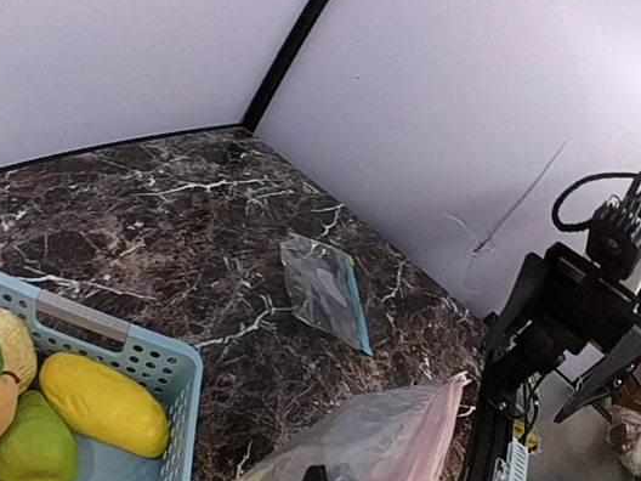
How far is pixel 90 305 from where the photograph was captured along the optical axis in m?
0.383

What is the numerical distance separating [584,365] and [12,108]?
1.180 metres

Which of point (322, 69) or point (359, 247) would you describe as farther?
point (322, 69)

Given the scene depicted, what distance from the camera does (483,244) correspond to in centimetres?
84.2

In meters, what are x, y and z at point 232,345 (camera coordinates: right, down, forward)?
(-0.098, 0.117, 0.448)

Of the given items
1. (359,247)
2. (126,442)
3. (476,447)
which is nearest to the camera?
(126,442)

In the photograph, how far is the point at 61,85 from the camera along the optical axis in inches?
18.58

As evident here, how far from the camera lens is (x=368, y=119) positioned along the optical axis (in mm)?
877

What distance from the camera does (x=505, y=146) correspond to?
0.766 m

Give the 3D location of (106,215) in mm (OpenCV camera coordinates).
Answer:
(-276, -34, 489)

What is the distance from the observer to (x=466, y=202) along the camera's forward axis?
0.835 metres

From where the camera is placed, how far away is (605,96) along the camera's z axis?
0.644 meters

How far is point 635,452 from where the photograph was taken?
630mm

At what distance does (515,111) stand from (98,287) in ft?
2.526

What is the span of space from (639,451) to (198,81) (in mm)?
1182

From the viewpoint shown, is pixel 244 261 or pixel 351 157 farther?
pixel 351 157

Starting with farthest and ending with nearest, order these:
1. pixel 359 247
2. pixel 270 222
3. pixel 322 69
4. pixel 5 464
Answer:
pixel 322 69 > pixel 359 247 > pixel 270 222 > pixel 5 464

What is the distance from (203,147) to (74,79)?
0.298m

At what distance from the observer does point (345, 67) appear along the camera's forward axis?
34.01 inches

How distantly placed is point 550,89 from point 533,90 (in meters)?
0.035

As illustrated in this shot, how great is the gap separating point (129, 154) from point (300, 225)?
1.027 feet

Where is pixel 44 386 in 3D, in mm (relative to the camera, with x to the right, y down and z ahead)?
(-214, 111, 259)

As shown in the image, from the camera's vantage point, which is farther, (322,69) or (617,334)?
(322,69)
